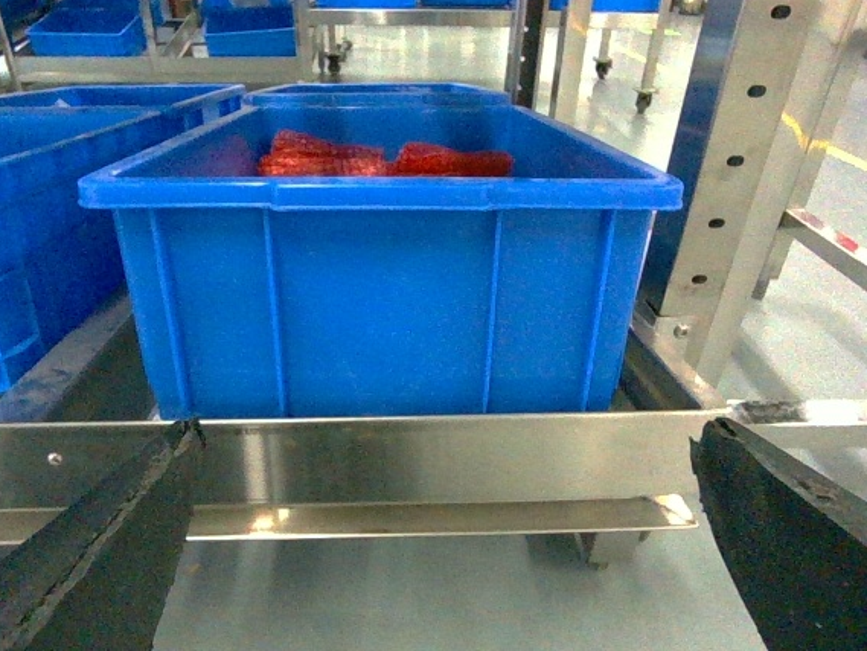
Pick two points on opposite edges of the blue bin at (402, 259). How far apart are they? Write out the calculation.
Actual span ≈ 30.5 cm
Opposite edges: (125, 264), (641, 255)
Span in pixels = √((641 − 125)² + (264 − 255)²) = 516 px
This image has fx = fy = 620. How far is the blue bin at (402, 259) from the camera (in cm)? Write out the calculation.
Distance from the camera = focal length × actual span ÷ span in pixels = 620 × 30.5 ÷ 516 = 36.6 cm
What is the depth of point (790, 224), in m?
1.118
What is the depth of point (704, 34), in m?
0.429
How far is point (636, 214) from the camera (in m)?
0.347
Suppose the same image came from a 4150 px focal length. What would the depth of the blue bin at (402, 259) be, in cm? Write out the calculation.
Distance from the camera = focal length × actual span ÷ span in pixels = 4150 × 30.5 ÷ 516 = 245.3 cm
